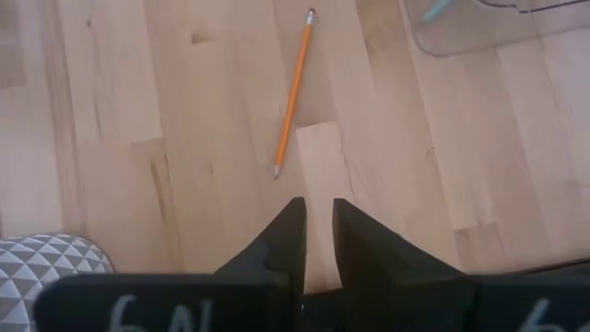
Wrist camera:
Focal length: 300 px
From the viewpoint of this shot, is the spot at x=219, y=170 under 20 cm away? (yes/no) No
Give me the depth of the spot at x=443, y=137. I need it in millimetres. 313 mm
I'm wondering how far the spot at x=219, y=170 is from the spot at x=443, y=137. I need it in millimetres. 238 mm
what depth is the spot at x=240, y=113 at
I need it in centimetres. 31.8 cm
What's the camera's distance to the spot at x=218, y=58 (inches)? 12.8 in
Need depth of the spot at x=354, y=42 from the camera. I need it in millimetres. 325 mm
